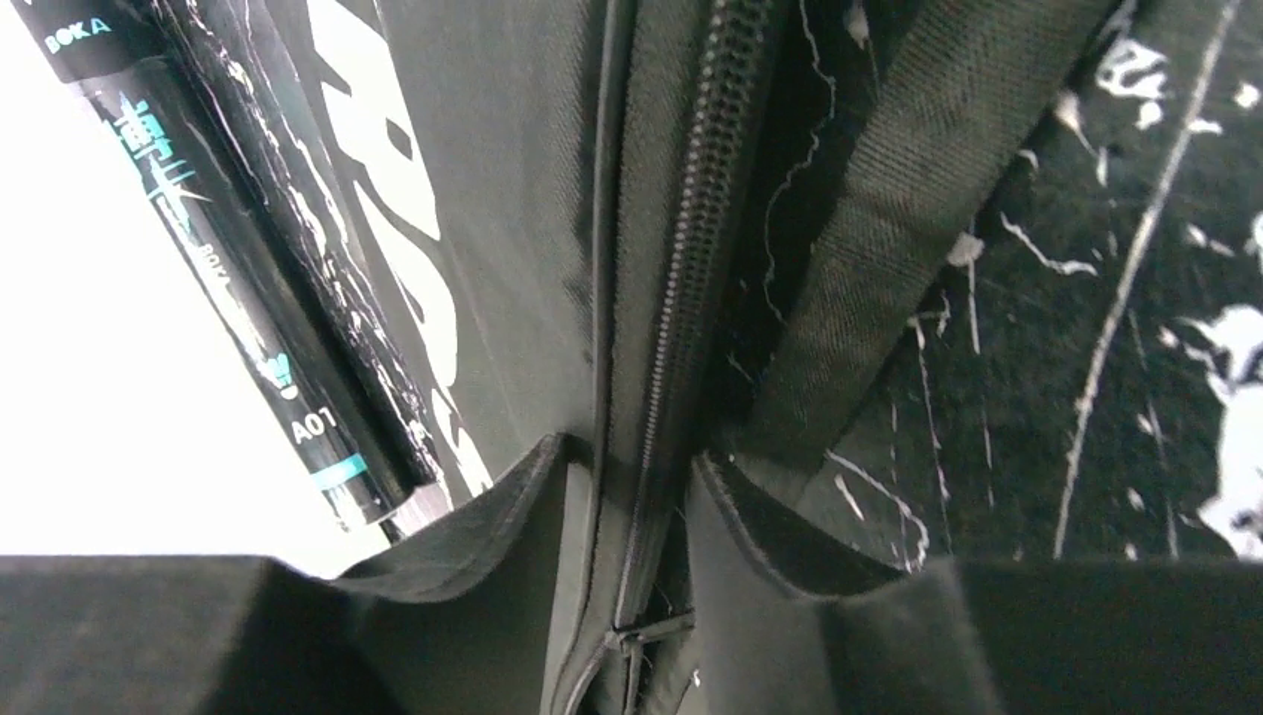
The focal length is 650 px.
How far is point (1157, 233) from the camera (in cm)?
7.8
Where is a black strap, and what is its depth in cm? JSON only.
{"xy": [988, 51], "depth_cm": 8.2}
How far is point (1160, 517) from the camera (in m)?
0.093
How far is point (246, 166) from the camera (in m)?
0.422
